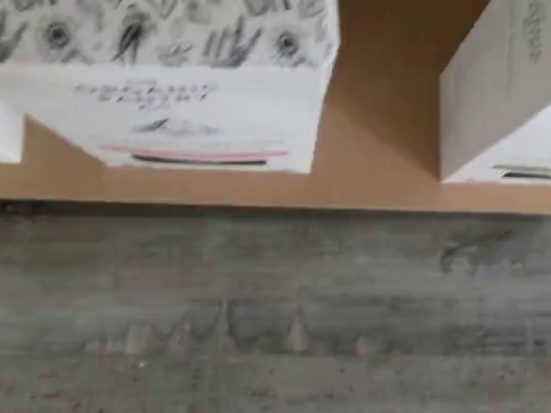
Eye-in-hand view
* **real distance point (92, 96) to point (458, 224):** 29.2 centimetres.
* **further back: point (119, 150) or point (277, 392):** Point (277, 392).
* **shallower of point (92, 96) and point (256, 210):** Point (92, 96).
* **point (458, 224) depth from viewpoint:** 44.5 centimetres.
